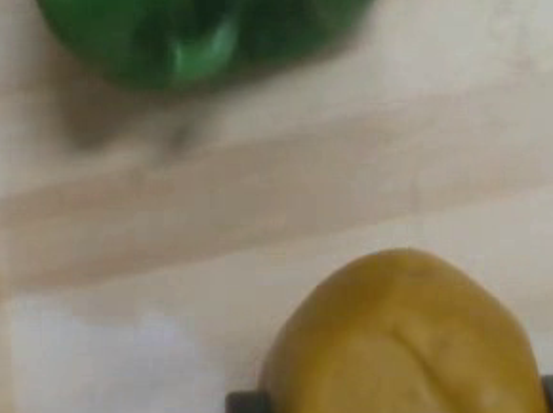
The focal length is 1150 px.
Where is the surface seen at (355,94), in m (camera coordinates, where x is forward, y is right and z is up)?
(0.263, 0.018, 0.025)

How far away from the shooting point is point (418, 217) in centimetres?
25.6

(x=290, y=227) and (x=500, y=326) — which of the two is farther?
(x=290, y=227)

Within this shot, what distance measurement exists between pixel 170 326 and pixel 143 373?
12mm

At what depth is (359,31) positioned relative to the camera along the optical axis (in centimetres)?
26.5

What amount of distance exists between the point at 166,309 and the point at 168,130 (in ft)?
0.138

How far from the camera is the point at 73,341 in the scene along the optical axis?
0.858ft

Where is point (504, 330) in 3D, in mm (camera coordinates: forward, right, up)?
(184, 36, -20)

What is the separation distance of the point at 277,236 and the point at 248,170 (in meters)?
0.017

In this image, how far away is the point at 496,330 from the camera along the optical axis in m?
0.183

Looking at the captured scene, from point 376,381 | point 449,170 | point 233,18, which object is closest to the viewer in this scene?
point 376,381

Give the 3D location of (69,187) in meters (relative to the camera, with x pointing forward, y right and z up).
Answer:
(0.269, -0.049, 0.005)

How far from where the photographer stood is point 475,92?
25.9 centimetres

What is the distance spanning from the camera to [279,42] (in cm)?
24.7

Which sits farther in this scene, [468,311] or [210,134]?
[210,134]

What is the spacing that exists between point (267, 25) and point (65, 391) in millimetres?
95

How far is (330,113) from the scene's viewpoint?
0.863ft

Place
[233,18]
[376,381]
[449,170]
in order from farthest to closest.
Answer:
1. [449,170]
2. [233,18]
3. [376,381]

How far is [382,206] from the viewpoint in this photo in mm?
258

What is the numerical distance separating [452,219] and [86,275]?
0.084 meters

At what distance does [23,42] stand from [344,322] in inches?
5.23

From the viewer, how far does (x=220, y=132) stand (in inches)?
10.47

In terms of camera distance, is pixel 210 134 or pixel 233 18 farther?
pixel 210 134
